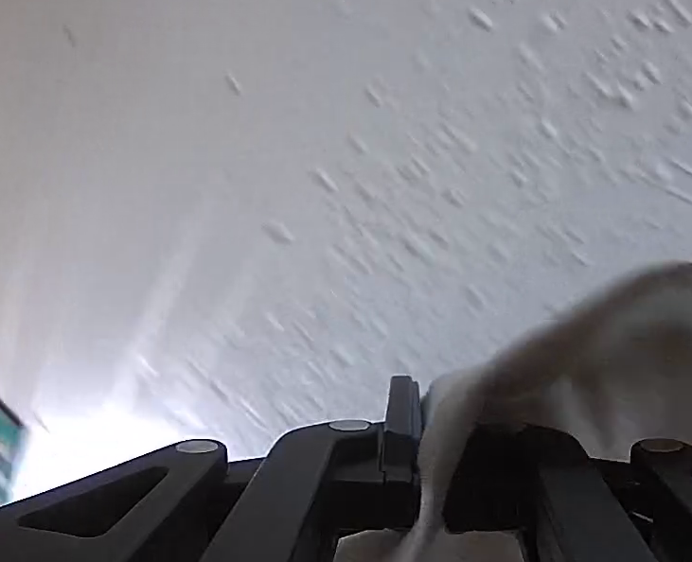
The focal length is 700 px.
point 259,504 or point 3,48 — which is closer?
point 259,504

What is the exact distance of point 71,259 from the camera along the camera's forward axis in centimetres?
125.8

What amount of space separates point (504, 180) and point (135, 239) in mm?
636

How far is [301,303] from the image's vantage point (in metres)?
1.088

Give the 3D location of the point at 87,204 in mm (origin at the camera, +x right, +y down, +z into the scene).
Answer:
(-461, -130, 1196)

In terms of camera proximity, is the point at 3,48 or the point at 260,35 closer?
the point at 260,35

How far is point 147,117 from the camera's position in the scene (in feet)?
3.561

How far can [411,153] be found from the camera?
36.68 inches

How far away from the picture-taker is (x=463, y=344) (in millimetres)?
1009

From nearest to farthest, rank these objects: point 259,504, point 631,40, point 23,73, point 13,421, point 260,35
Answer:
point 259,504, point 631,40, point 260,35, point 23,73, point 13,421

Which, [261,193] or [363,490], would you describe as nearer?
[363,490]

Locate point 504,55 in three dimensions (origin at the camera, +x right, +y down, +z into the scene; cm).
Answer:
(19.2, -28.0, 83.2)

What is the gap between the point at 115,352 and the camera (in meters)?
1.299

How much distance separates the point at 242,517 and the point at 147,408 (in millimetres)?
1318

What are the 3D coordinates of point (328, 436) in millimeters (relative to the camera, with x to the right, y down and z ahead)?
(-3, 22, 98)

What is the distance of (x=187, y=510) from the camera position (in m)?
0.080

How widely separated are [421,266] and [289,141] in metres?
0.259

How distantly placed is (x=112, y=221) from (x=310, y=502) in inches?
46.75

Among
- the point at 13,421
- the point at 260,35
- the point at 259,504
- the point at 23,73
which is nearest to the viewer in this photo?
the point at 259,504

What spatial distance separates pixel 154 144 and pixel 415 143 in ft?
1.429

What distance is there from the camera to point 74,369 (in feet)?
4.477

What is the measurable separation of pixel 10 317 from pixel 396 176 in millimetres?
932

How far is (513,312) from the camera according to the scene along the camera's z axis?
0.958 m
